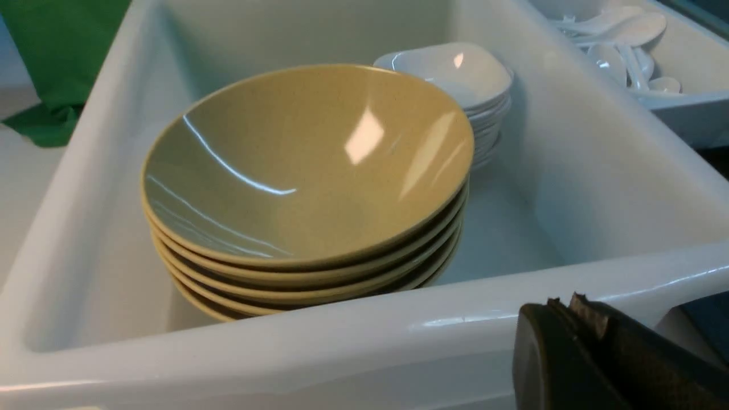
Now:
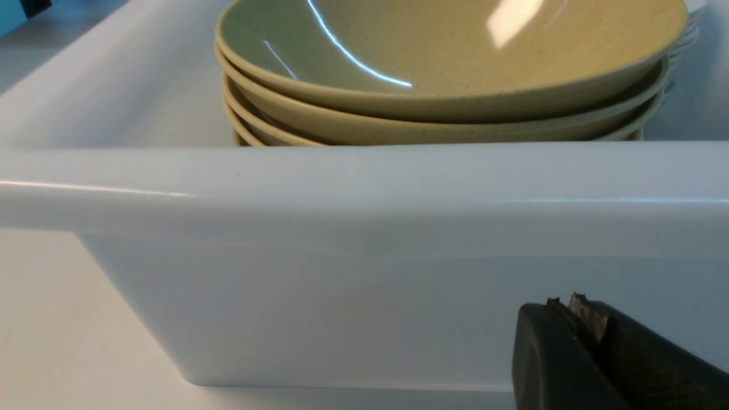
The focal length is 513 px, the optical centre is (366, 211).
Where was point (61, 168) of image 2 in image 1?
[83, 367]
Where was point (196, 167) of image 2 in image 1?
[171, 351]
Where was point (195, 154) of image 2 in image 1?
[167, 340]
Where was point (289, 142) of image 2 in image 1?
[219, 286]
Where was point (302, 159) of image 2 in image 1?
[236, 332]
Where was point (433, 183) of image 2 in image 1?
[315, 338]
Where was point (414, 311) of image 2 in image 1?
[322, 387]
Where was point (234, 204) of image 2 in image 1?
[201, 374]
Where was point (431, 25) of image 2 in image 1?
[308, 130]
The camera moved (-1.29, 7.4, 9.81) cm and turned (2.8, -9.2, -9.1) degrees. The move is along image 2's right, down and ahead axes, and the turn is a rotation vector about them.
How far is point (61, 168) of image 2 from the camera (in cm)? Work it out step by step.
Same point in image 1: (83, 367)
Lens distortion: small
Without the rotation = (83, 367) rotated by (-2.8, 9.2, 9.1) degrees = (158, 344)
Parallax in y = 344 - 168 = 176 px
Pixels from centre = 344 - 211 = 133 px
Depth = (focal length * move down - pixels from centre * move ahead) / parallax = (513 * 7.4 - 133 * 9.81) / 176 = (3796.2 - 1304.73) / 176 = 2491.47 / 176 = 14.2 cm
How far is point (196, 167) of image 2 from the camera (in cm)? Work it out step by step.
Same point in image 1: (171, 351)
Lens distortion: small
Without the rotation = (171, 351) rotated by (-2.8, 9.2, 9.1) degrees = (238, 345)
Parallax in y = 345 - 167 = 178 px
Pixels from centre = 345 - 211 = 134 px
Depth = (focal length * move down - pixels from centre * move ahead) / parallax = (513 * 7.4 - 134 * 9.81) / 178 = (3796.2 - 1314.54) / 178 = 2481.66 / 178 = 13.9 cm
